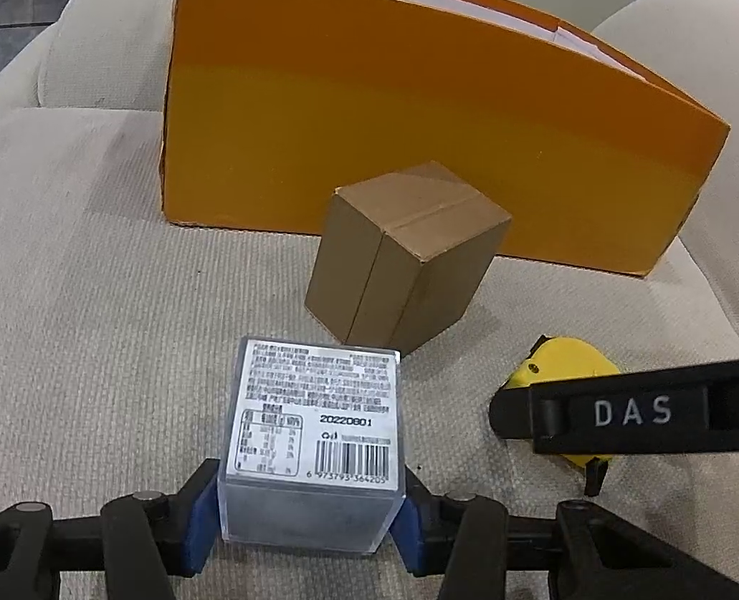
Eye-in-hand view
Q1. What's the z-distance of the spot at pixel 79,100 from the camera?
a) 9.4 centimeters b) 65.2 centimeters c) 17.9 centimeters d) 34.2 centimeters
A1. d

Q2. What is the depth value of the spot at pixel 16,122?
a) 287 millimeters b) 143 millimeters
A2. a

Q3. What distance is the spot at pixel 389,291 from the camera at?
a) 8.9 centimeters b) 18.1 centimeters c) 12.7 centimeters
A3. b

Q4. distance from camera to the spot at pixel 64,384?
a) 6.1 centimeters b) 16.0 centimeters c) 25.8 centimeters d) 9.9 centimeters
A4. b

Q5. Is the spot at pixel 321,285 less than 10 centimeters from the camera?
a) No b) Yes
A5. a

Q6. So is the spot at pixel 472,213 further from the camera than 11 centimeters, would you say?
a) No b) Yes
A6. b

